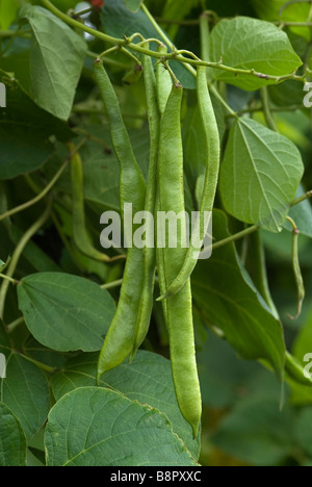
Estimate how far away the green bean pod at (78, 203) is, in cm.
89.7
